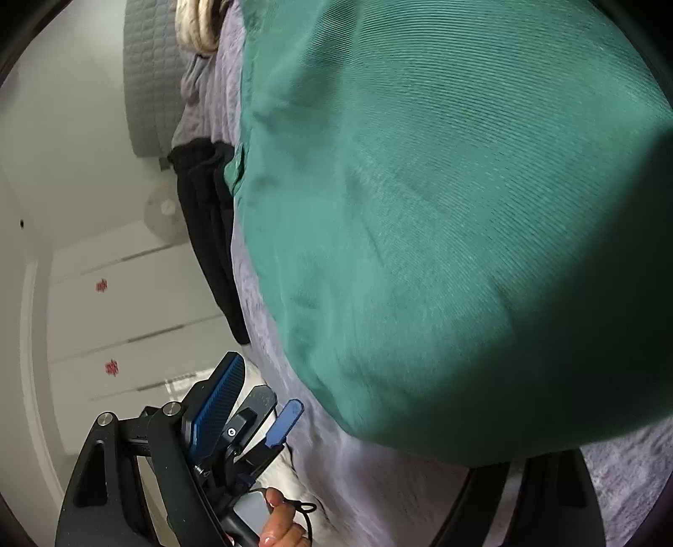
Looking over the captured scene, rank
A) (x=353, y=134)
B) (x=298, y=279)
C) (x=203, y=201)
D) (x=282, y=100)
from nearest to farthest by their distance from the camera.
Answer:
1. (x=353, y=134)
2. (x=282, y=100)
3. (x=298, y=279)
4. (x=203, y=201)

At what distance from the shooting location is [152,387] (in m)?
1.366

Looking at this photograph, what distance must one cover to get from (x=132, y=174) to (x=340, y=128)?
83.18 inches

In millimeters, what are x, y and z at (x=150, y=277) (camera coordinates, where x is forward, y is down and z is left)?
(1710, -80, 1435)

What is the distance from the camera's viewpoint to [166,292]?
170.6 centimetres

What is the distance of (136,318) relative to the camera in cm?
153.3

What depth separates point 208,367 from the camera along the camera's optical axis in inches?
62.26

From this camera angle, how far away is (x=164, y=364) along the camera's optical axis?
4.830ft

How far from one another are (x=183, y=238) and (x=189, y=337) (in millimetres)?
842

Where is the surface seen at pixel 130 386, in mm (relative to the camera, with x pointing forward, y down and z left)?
(1299, 690, 1384)

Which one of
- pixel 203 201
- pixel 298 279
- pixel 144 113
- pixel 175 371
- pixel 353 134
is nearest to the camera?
pixel 353 134

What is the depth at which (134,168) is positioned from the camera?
4.388ft

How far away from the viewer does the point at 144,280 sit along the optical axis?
1.679 m

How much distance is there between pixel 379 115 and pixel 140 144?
188.7 cm

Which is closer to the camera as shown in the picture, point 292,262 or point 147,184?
point 292,262

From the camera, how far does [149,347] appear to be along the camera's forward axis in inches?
58.31

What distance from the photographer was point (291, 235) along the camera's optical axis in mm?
143

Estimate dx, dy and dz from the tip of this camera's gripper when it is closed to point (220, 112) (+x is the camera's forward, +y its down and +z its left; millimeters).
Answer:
(280, -396, 228)

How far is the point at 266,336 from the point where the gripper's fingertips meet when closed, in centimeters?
23.5

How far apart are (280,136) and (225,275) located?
379mm

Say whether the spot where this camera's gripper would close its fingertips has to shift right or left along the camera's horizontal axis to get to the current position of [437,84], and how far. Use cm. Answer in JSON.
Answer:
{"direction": "right", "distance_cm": 2.5}

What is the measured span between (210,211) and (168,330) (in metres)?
1.600

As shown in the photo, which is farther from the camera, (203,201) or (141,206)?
(141,206)

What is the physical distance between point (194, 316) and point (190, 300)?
13.1cm

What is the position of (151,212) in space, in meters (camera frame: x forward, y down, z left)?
(1.642, -0.591, 1.422)

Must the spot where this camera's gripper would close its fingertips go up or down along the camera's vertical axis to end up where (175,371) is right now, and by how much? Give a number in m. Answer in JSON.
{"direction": "down", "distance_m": 0.540}

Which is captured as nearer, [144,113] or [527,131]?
[527,131]
